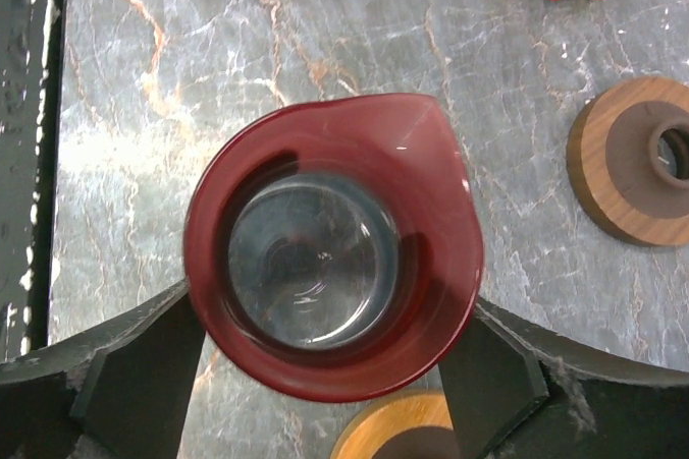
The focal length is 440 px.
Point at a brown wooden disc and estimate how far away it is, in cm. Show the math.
Pixel: (654, 208)
Edge pixels: (652, 76), (652, 244)
Apparent span = 244 - 76 = 168 px
Real span: about 9.9 cm
Distance from the camera = focal length * real span / apparent span = 440 * 9.9 / 168 = 25.9 cm
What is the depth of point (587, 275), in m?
0.25
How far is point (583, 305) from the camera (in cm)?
24.9
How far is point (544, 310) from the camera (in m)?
0.25
